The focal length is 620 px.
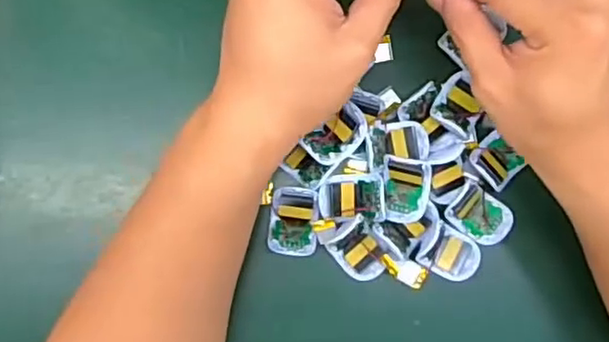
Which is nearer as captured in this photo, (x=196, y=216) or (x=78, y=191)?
(x=196, y=216)

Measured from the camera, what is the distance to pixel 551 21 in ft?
0.951

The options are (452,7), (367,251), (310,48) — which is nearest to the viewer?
(310,48)

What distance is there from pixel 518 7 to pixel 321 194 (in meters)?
0.160

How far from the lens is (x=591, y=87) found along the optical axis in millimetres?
294

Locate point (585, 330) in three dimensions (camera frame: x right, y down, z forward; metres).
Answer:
(0.179, 0.102, 0.396)

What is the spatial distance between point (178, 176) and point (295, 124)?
64 millimetres

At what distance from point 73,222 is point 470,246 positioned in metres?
0.252

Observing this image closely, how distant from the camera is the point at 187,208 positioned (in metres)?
0.312

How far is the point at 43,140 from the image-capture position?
392 mm

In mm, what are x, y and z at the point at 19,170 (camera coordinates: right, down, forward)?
(-179, 0, 391)

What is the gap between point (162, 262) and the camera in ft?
1.027

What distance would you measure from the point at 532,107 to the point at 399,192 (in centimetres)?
10.9

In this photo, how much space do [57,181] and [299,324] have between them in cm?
17.9

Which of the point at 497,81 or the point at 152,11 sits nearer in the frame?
the point at 497,81

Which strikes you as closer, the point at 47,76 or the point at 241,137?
the point at 241,137

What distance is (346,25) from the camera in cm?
30.1

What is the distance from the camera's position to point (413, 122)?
0.399 metres

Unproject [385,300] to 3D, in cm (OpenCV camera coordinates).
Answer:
(5.4, 8.6, 41.5)

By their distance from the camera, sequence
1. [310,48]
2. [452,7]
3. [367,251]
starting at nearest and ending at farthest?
[310,48], [452,7], [367,251]

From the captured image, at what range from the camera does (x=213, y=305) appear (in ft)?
1.127

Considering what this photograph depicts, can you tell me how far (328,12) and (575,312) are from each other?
254mm

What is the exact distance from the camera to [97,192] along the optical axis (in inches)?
15.57
